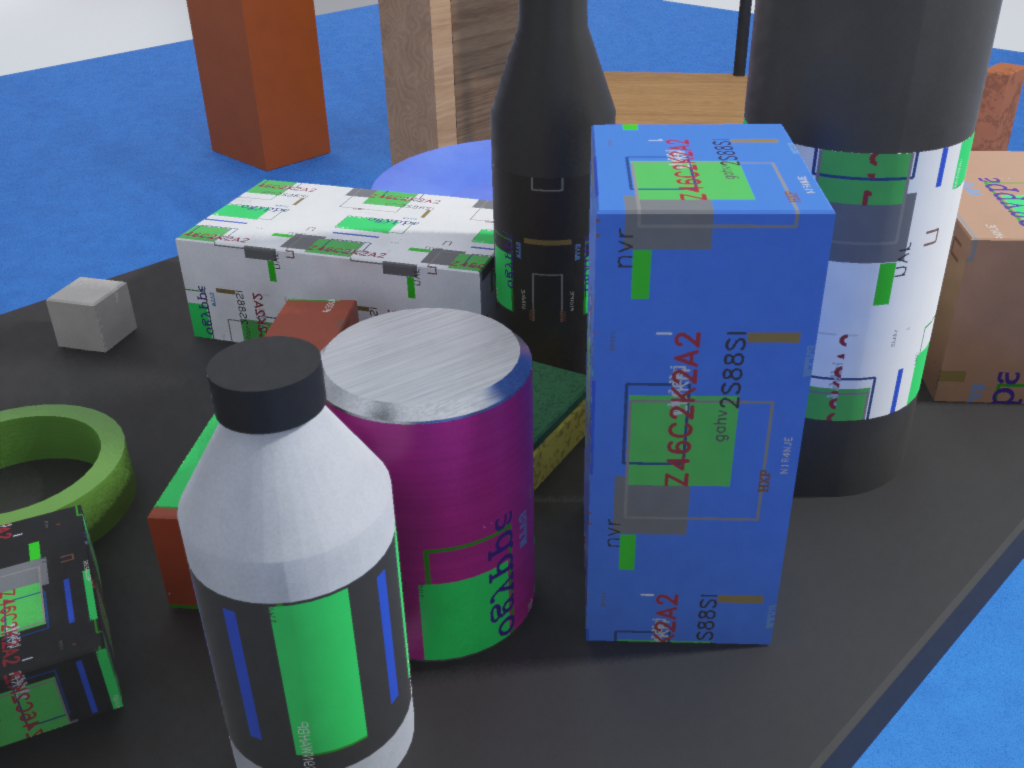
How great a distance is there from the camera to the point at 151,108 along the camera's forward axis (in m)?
3.958

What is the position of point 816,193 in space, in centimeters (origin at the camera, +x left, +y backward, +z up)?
(-8.9, -29.8, 5.6)

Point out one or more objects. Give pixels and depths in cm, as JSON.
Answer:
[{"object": "block", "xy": [92, 314], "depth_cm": 56.2}, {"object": "can", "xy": [447, 466], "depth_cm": 32.1}]

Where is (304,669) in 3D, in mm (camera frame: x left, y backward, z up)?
(59, -287, -81)

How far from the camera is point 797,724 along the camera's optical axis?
0.341 metres

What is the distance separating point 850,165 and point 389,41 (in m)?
1.635

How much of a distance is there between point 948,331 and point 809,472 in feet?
0.384

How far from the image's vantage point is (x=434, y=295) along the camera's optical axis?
1.726 ft

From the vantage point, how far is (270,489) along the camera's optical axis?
0.267 metres

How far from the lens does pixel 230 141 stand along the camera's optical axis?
11.043 feet

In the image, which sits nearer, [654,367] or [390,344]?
[654,367]

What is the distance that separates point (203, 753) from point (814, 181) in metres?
0.268

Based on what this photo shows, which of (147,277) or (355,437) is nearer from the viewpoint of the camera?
(355,437)

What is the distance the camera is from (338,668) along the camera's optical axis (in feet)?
0.955

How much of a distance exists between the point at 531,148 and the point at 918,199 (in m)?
0.172

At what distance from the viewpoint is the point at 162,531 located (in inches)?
14.74

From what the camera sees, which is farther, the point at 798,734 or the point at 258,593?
the point at 798,734

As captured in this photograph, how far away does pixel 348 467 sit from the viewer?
0.915ft
